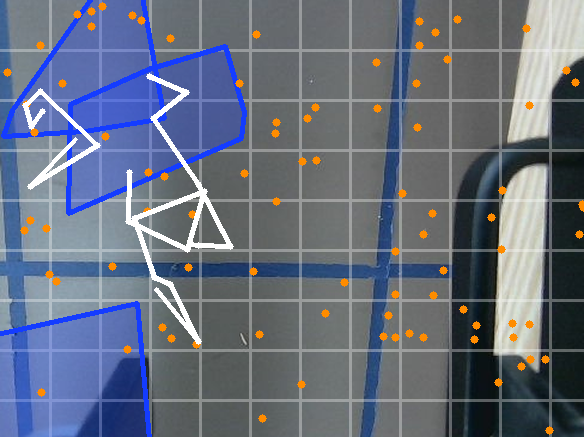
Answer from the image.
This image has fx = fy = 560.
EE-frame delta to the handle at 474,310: 3.6 centimeters to the right / 2.5 centimeters up / 1.9 centimeters back
